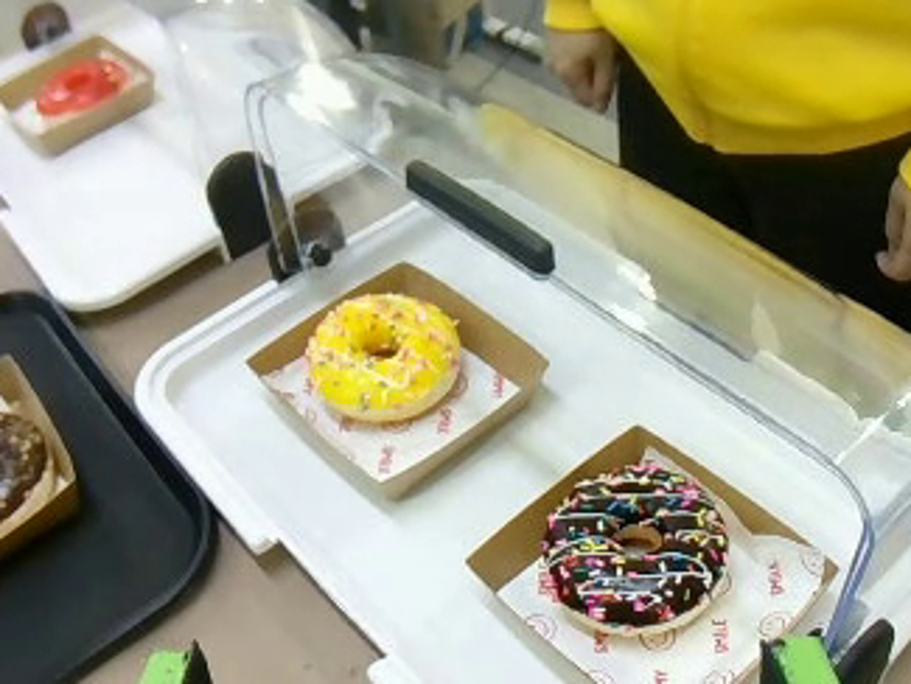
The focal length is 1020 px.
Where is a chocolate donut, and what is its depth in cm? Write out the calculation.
Pixel: (640, 542)
Opposite edges: (551, 577), (722, 524)
Size in pixels = sqrt((722 - 551)^2 + (577 - 524)^2) = 179 px
Actual size ≈ 9.0 cm
Depth = focal length * actual size / size in pixels = 1020 * 9.0 / 179 = 51.3 cm
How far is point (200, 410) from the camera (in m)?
0.617
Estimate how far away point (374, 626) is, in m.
0.493
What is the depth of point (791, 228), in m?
0.905
